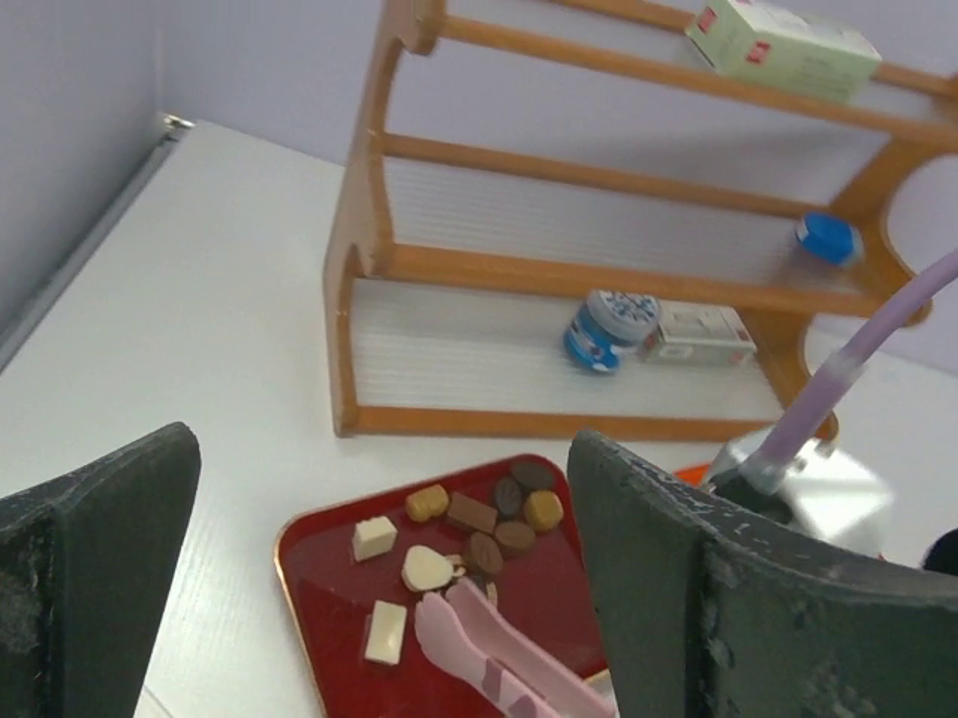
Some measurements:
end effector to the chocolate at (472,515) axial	5.3 in
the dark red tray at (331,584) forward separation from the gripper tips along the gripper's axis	3.1 in
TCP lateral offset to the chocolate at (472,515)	2.1 in to the right
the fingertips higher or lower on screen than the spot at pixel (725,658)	higher
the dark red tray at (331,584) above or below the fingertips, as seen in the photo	below
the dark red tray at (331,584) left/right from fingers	1.8 in to the left
